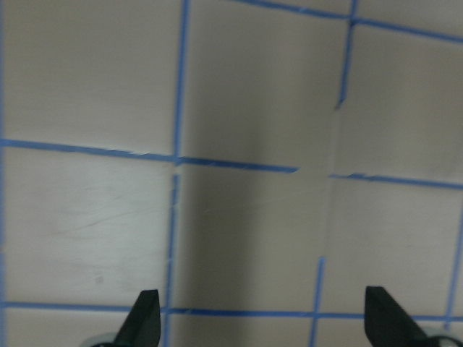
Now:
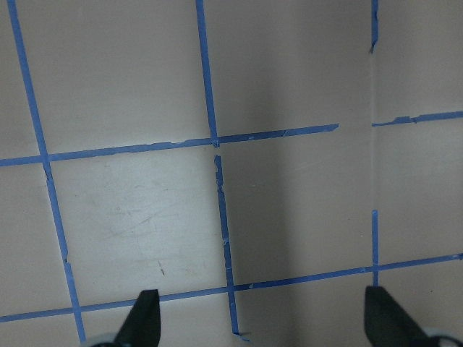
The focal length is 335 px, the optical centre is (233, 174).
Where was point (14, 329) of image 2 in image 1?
out of view
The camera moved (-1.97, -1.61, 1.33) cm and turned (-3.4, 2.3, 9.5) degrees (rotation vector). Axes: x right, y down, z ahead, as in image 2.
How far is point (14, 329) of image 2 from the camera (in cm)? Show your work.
In image 1: out of view, so can't triangulate
Depth by eye: about 51.9 cm
